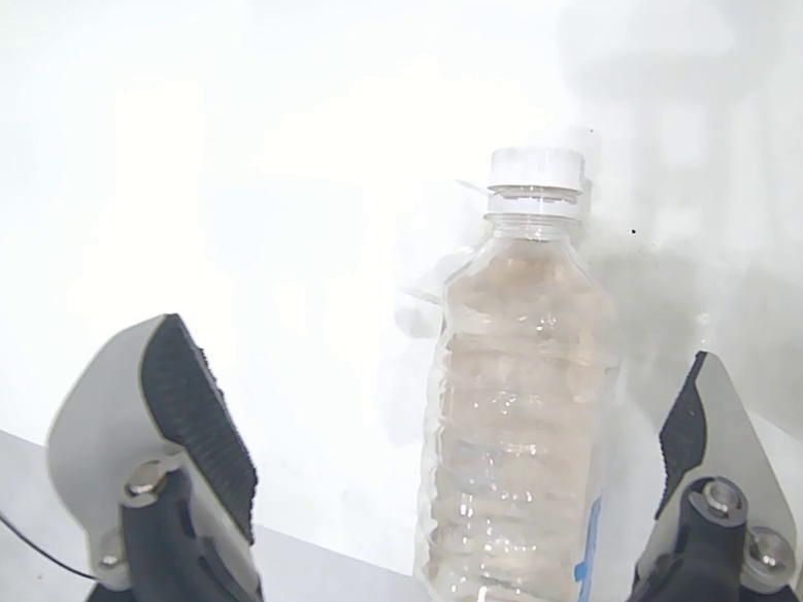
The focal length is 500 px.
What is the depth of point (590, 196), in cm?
18.5
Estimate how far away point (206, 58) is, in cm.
20.0
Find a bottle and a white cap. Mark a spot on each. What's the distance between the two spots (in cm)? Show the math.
Bottle: at (528, 344), depth ≈ 15.0 cm
White cap: at (514, 167), depth ≈ 15.0 cm
Offset in the image plane ≈ 5.4 cm
Depth offset = 15.0 - 15.0 = 0.0 cm
Total distance = √(offset in the image plane² + depth offset²) = √(5.4² + 0.0²) = 5.4 cm
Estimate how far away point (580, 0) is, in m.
0.17
